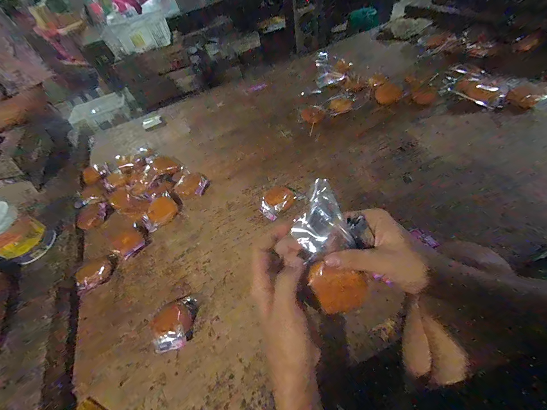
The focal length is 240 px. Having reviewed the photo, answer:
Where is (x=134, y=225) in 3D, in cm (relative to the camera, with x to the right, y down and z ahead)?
(-38.3, 5.8, 67.7)

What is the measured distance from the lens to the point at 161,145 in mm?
940

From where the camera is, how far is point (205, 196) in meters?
0.718

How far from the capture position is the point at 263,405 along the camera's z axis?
413 millimetres

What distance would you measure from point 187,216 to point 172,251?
10.4 cm

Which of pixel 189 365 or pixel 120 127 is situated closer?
pixel 189 365

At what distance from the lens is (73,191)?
814 mm

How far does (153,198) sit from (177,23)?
2081 mm

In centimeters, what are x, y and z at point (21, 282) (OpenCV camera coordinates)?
(-58.9, 18.0, 57.2)

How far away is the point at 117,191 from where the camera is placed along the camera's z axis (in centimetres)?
77.5

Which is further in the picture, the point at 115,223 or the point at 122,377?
the point at 115,223

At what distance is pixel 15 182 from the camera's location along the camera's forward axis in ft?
2.472

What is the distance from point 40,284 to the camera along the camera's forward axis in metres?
0.571

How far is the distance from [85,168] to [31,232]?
0.361 meters

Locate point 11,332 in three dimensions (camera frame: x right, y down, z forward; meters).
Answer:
(-0.533, 0.260, 0.499)

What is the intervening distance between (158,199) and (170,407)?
0.492 meters

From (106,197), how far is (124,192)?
61mm

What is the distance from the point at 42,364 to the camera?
0.479 meters

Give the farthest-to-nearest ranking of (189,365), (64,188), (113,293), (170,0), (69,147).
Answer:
(170,0) > (69,147) > (64,188) > (113,293) > (189,365)

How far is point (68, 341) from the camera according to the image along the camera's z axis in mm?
525

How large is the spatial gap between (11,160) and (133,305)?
2.384ft

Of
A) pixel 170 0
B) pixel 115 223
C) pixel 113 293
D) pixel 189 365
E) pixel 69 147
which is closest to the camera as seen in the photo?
pixel 189 365

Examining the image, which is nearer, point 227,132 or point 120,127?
point 227,132
